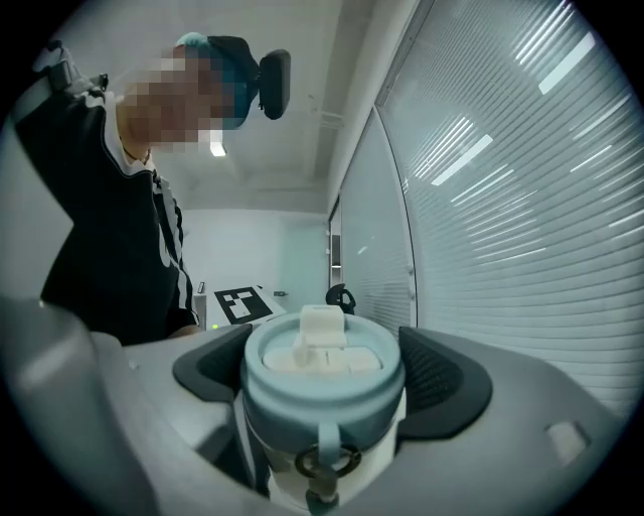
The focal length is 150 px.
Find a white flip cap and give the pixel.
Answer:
(324, 328)

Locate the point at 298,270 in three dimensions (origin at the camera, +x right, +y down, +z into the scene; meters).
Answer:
(-0.437, 0.229, 2.488)

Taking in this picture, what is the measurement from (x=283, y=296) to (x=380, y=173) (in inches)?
85.20

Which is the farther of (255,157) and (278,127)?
(255,157)

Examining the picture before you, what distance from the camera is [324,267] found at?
8.369 feet

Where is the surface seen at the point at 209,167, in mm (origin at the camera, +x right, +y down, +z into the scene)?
(-2290, -1770, 2369)

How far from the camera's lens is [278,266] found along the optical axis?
246.2 centimetres

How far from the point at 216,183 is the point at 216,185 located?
56 millimetres

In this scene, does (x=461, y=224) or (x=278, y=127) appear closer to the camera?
(x=461, y=224)

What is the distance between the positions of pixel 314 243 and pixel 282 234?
0.584 metres

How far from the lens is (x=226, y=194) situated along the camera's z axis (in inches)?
103.32

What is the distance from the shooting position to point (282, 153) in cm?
241.8

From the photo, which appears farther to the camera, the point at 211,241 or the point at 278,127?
the point at 211,241

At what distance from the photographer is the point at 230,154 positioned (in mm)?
2090

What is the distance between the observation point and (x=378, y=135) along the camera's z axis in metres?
0.831

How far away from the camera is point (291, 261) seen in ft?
8.221

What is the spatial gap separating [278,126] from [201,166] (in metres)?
1.781

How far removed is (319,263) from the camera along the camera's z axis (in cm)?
255.4

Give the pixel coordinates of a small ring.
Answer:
[322, 462]
